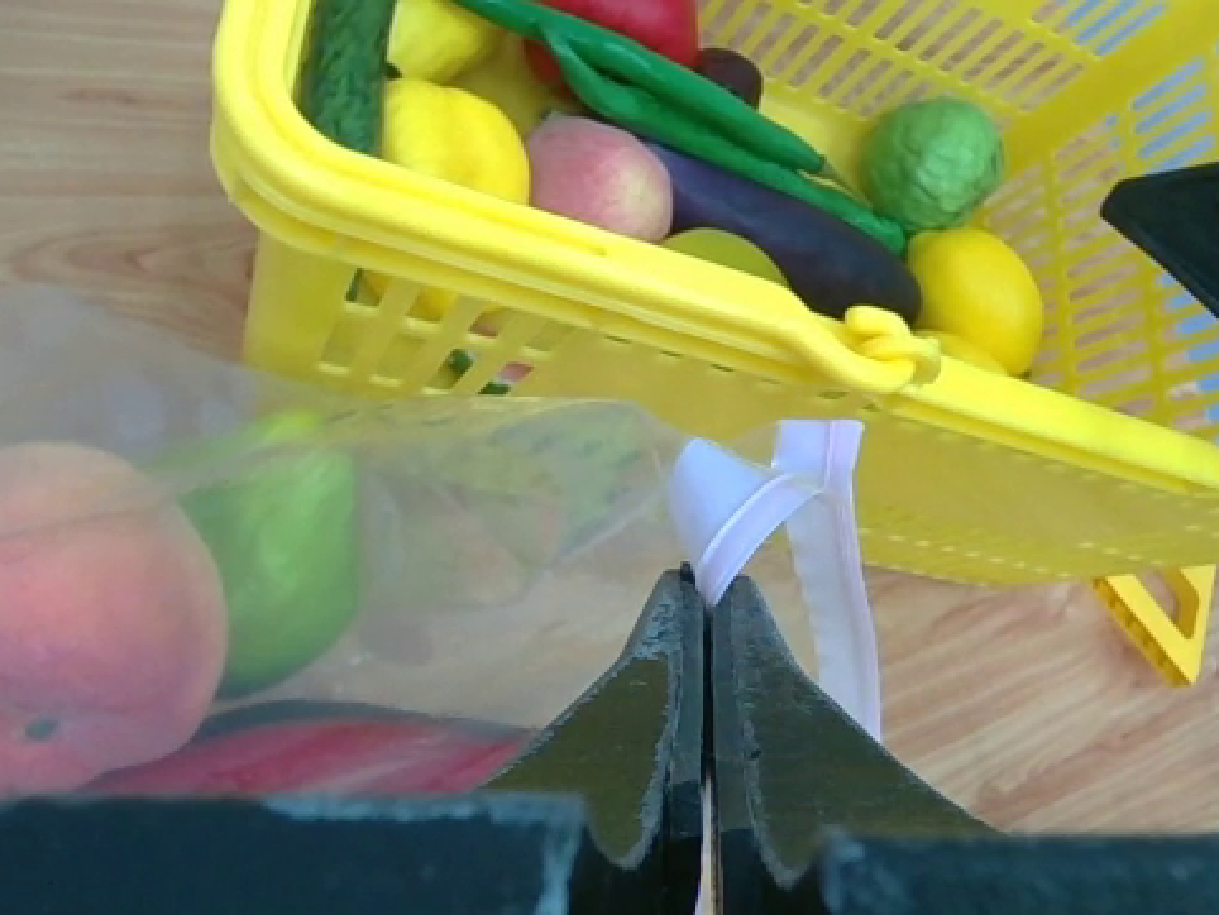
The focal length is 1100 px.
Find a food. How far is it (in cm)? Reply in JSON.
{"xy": [972, 271], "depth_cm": 55.6}
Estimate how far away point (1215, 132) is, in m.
0.524
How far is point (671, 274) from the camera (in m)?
0.225
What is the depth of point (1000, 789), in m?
0.551
